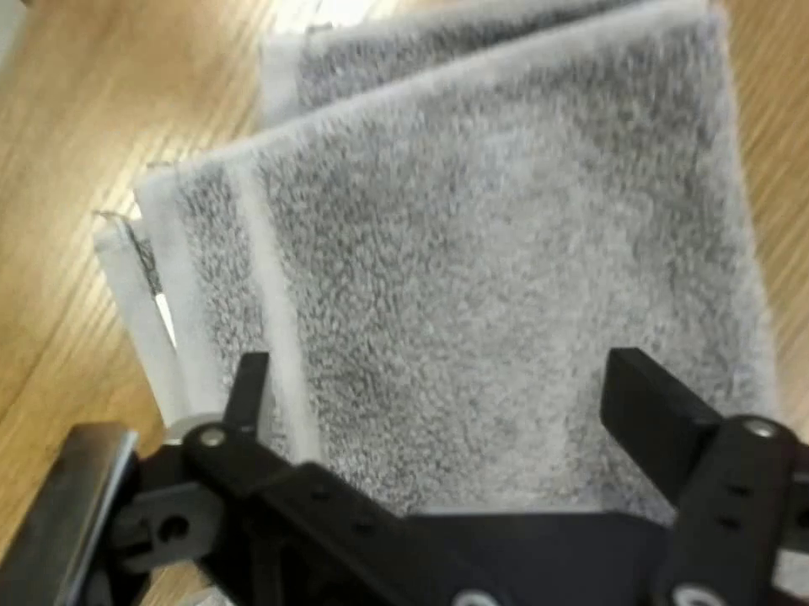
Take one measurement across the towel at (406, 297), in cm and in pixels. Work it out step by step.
True span ≈ 17.8 cm
Edge pixels: (176, 331), (752, 247)
Span in pixels = sqrt((752 - 176)^2 + (331 - 247)^2) = 582 px
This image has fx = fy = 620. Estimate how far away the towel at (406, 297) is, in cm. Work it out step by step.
Depth = focal length * true span / span in pixels = 620 * 17.8 / 582 = 19.0 cm
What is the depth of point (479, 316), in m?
0.19
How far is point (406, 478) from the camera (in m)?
0.20
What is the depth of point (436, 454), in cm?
19.9
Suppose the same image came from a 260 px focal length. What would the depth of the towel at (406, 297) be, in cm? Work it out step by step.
Depth = focal length * true span / span in pixels = 260 * 17.8 / 582 = 8.0 cm
